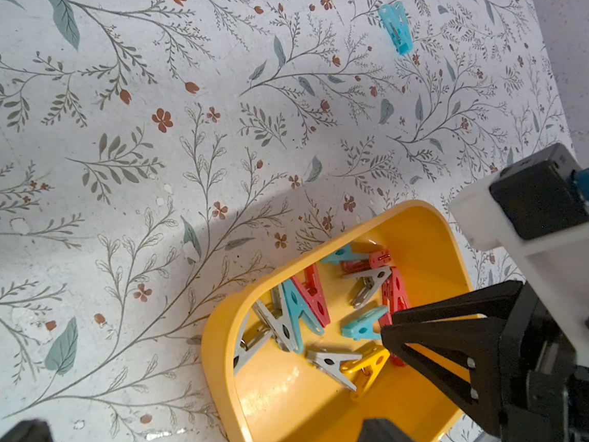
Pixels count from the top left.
The distance from the camera to pixel <66, 110> is 0.21 m.
The z-distance from the camera to pixel <36, 322> is 0.18 m.
The depth of pixel <153, 272> is 0.23 m.
In camera coordinates, pixel <3, 232> has a depth of 0.18 m.
Pixel <99, 350> is at a depth of 0.20 m.
By my estimate, pixel <371, 345> is 0.34 m from the camera.
